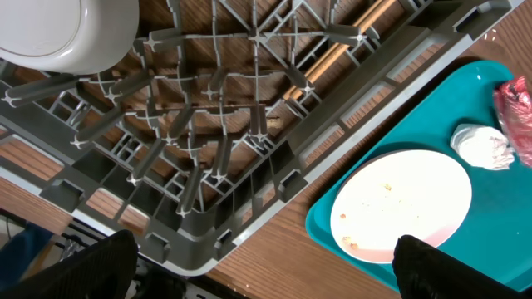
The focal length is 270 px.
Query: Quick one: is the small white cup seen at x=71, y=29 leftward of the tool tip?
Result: Yes
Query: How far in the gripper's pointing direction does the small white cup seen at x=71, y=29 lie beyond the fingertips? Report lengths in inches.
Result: 4.8in
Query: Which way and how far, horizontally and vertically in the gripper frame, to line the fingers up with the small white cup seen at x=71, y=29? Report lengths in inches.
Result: Left: 5.1in and up: 2.6in
